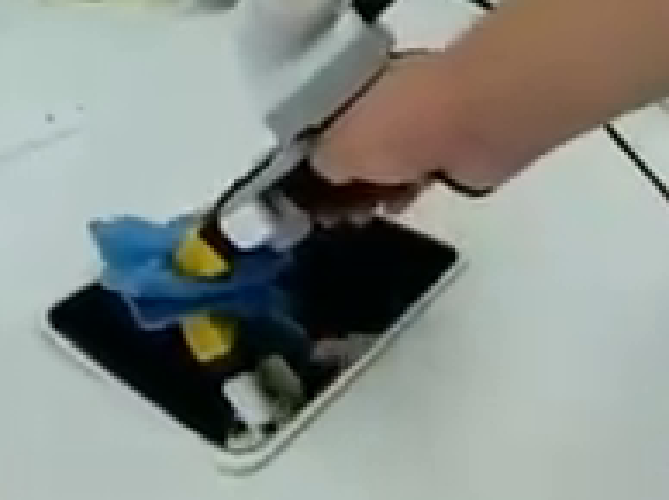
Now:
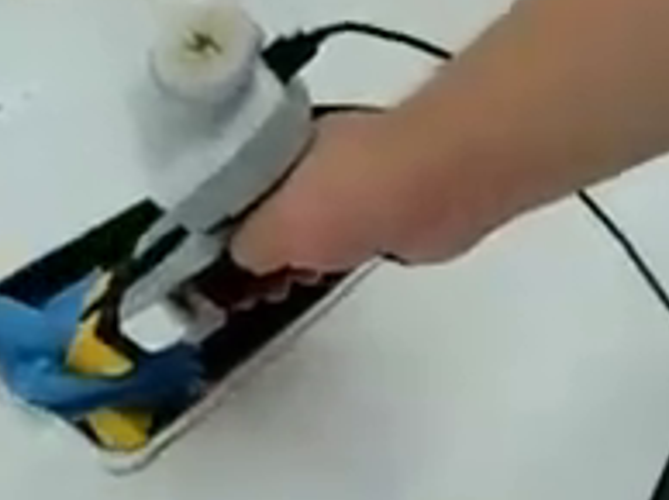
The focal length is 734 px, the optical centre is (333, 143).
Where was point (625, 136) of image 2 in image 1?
moved
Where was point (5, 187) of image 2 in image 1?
[71, 196]
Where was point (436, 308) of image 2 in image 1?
[521, 311]
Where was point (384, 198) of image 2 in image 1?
moved
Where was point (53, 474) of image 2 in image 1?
[165, 478]
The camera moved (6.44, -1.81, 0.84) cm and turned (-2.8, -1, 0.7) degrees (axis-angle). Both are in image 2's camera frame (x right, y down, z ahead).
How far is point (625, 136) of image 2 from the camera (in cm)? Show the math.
In image 1: it moved, so can't triangulate
Depth by eye ≈ 21.4 cm
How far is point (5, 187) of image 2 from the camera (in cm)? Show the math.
In image 1: (71, 196)
Lens distortion: too large to triangulate
Depth by eye ≈ 52.1 cm
